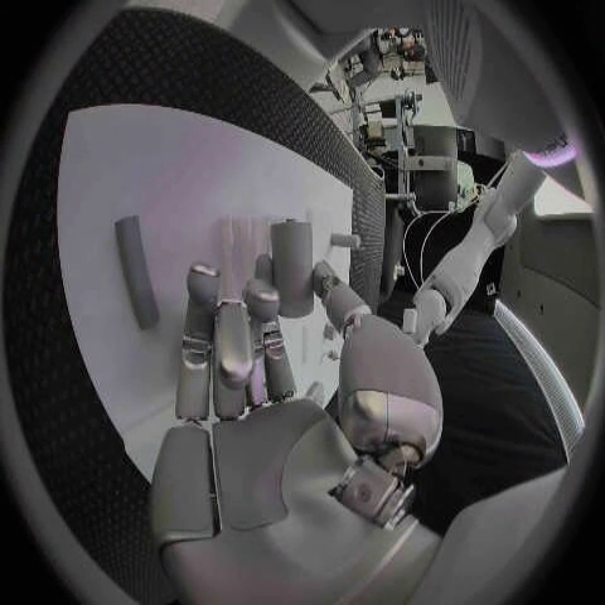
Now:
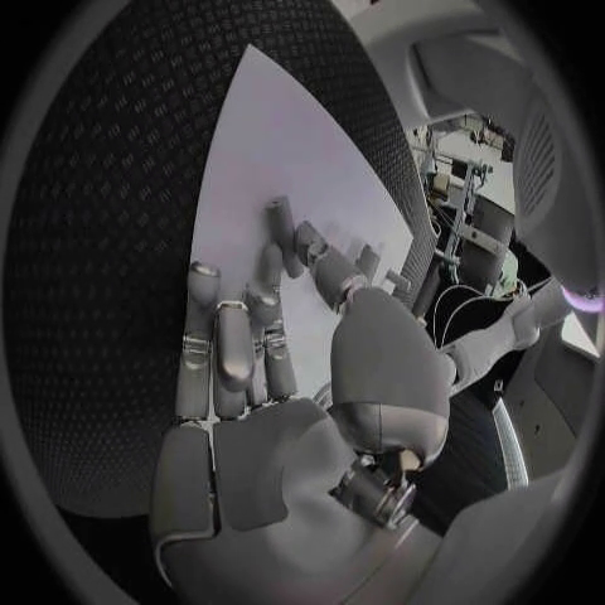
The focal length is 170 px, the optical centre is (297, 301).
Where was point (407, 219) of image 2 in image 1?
[340, 176]
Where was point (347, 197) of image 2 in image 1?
[238, 183]
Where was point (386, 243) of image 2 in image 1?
[315, 208]
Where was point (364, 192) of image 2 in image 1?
[262, 166]
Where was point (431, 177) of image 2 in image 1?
[364, 129]
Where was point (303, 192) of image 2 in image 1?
[173, 208]
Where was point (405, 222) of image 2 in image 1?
[336, 178]
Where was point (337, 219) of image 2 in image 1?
[233, 214]
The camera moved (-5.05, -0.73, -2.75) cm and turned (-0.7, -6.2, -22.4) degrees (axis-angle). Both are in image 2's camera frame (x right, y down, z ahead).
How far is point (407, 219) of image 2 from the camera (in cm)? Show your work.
Same point in image 1: (340, 176)
Lens distortion: too large to triangulate
Depth ≈ 26.4 cm
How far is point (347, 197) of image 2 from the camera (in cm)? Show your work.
Same point in image 1: (238, 183)
Lens distortion: too large to triangulate
Depth ≈ 14.9 cm
